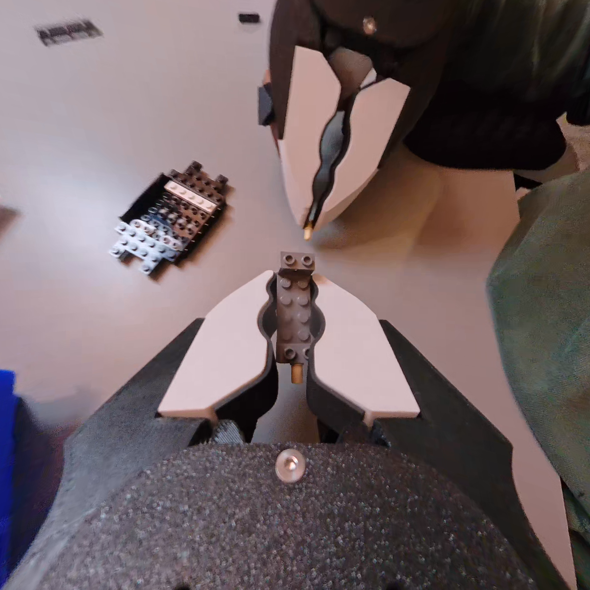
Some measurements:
Order point x=250, y=330 and point x=306, y=104 by distance to the camera: which is closest?
A) point x=306, y=104
B) point x=250, y=330

B

What's the range from the camera to point x=509, y=194?
A) 0.235 metres
B) 0.125 metres
C) 0.067 metres

A

Distance of point x=442, y=83 from the lens?
A) 1.107 metres
B) 0.235 metres
C) 0.510 metres
D) 2.400 metres

B

